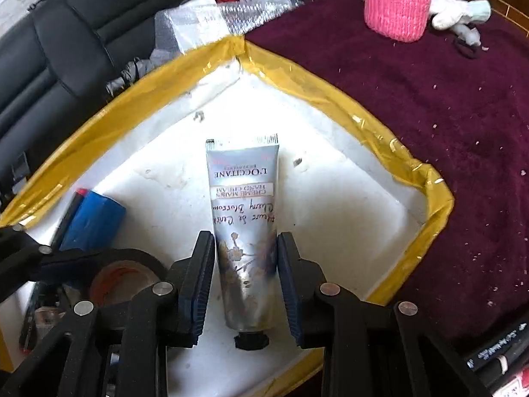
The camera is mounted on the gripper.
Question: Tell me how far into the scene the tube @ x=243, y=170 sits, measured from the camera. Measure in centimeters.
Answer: Roughly 10.6cm from the viewpoint.

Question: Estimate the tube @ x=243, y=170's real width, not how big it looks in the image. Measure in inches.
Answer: Approximately 1.0in.

